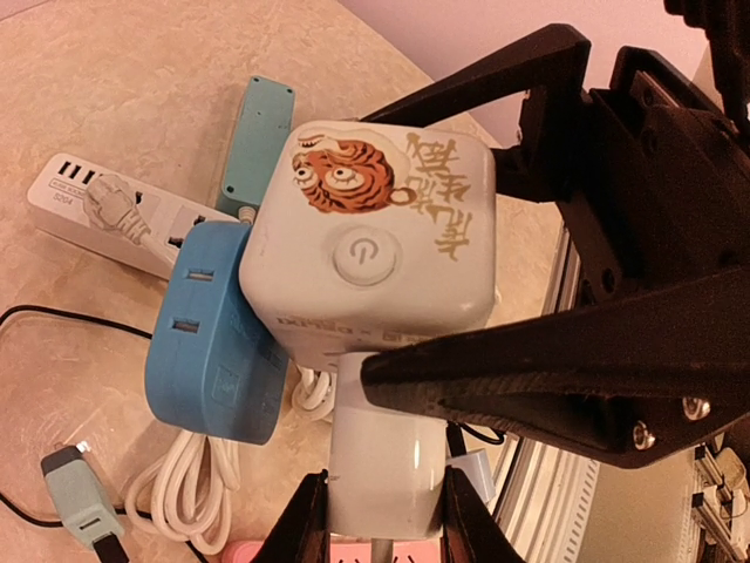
Numbering the items starting from the image's left edge, which gets number 1, the teal charger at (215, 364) or the white cube socket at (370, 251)? the teal charger
In a nearest-first ordering of the white power strip and the teal charger by distance from the camera, would placing the teal charger first be correct or wrong? correct
Sliding the white power strip straight sideways out of the frame, which way is the shorter trip, left or right? left
Assuming the lens faces south, is the white cube socket east or west of the teal charger? west
With equal real widths, which would appear wider in the image: the white cube socket or the white power strip? the white cube socket
